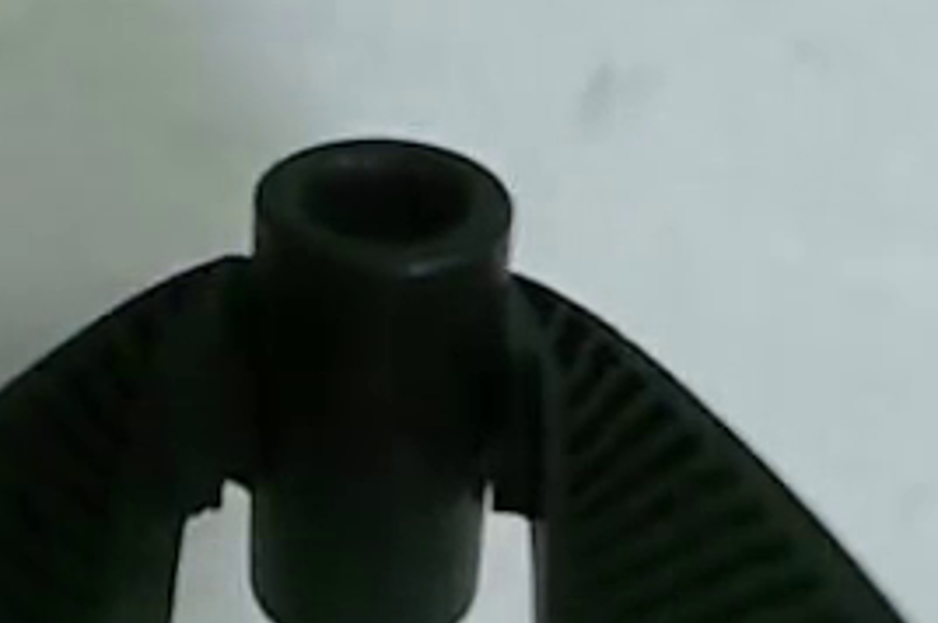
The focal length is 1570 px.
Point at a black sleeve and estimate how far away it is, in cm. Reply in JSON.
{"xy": [383, 306], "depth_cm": 11.5}
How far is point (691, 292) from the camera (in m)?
0.164
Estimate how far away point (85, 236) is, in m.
0.160
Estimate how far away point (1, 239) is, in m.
0.160
